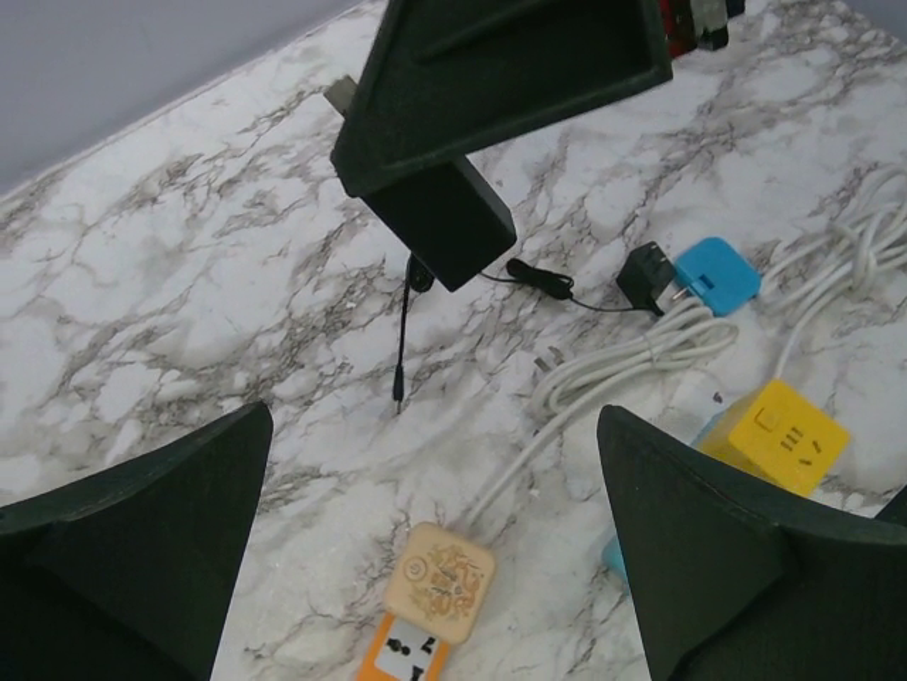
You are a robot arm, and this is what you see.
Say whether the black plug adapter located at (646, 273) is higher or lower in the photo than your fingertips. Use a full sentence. In the photo, the black plug adapter located at (646, 273) appears higher than the fingertips.
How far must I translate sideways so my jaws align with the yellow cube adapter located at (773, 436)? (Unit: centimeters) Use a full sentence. For the fingers to line up with the yellow cube adapter located at (773, 436), the hand should shift 21.0 cm right.
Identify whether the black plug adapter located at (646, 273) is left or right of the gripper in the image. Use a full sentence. Relative to my fingers, the black plug adapter located at (646, 273) is on my right.
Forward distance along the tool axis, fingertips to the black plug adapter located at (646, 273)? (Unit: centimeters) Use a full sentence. For the fingertips to be even with the black plug adapter located at (646, 273), the arm must advance 25.2 cm.
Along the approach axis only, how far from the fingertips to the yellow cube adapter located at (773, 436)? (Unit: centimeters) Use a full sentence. Depth-wise, along the approach, the yellow cube adapter located at (773, 436) lies in front of the fingers by 10.3 cm.
